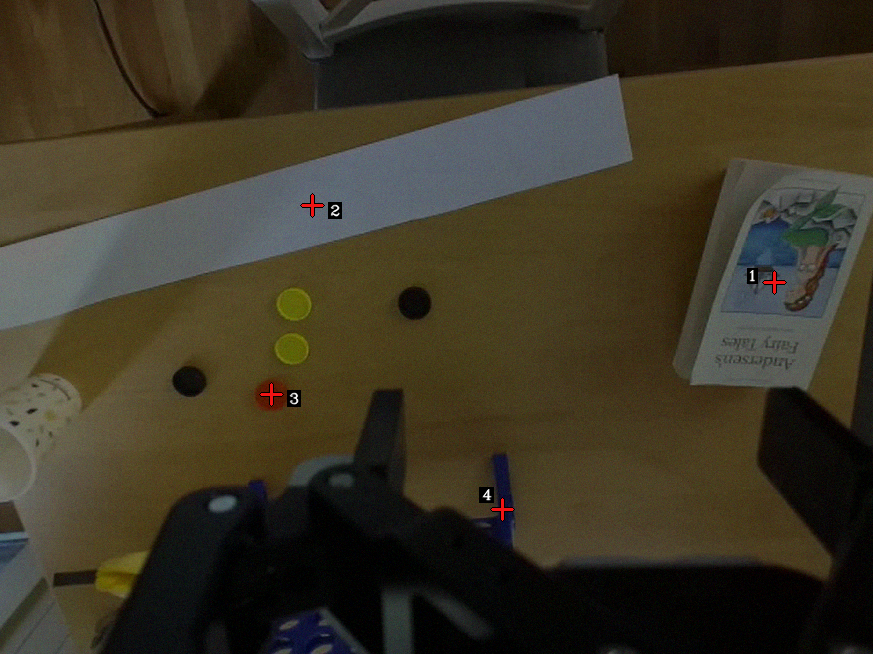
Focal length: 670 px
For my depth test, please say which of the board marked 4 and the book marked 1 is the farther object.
The board.
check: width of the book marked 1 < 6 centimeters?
Nope.
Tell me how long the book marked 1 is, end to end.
~20 centimeters.
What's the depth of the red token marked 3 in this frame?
~68 centimeters.
